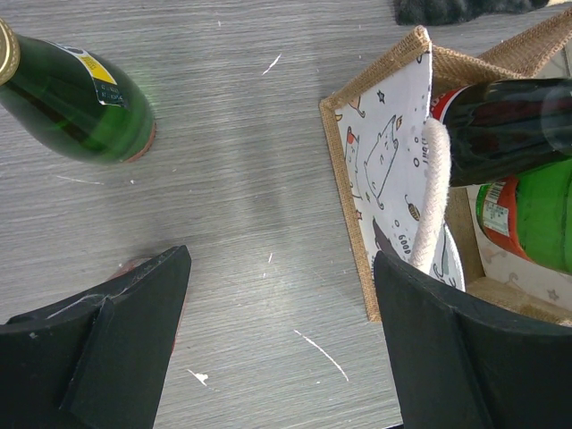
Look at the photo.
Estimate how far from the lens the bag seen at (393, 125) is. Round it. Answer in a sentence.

Measured from the camera, the bag seen at (393, 125) is 22 cm away.

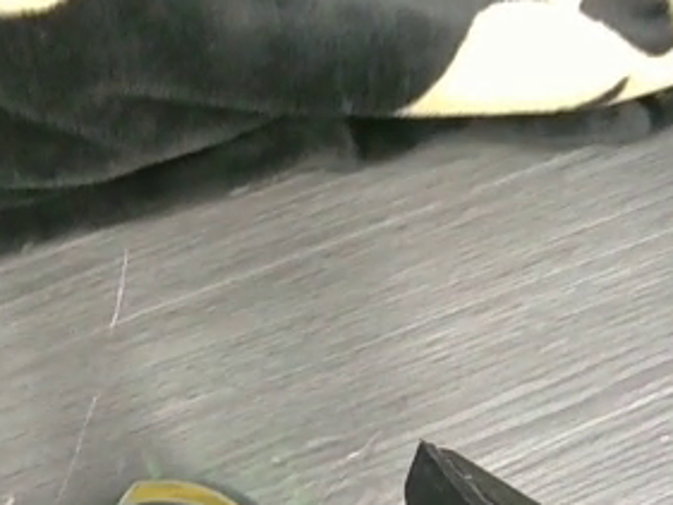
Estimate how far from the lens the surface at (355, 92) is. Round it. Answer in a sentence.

Measured from the camera, the surface at (355, 92) is 27 cm away.

